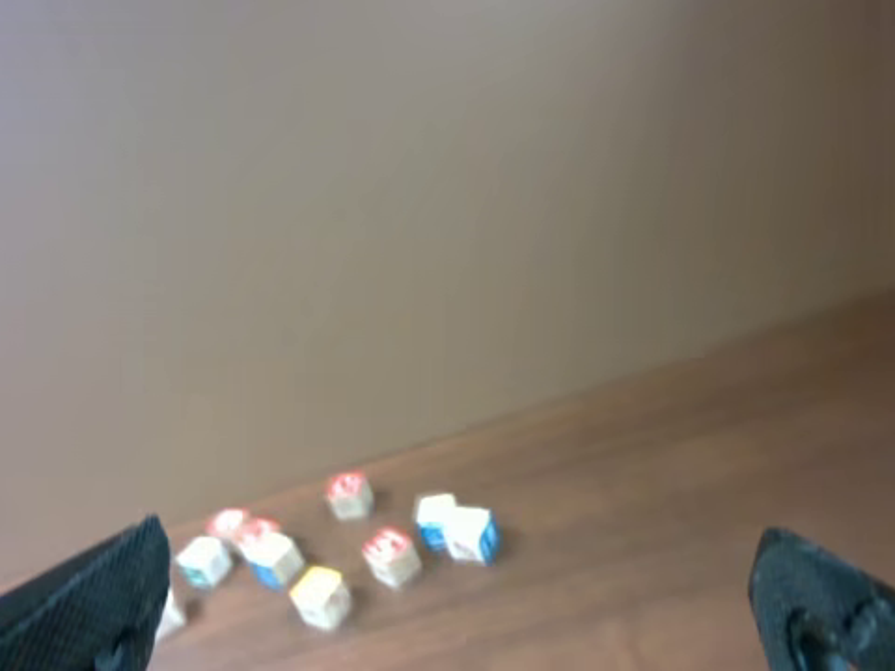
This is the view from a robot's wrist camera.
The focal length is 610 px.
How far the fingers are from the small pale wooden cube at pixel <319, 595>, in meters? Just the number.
0.415
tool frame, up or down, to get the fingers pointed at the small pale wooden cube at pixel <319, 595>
down
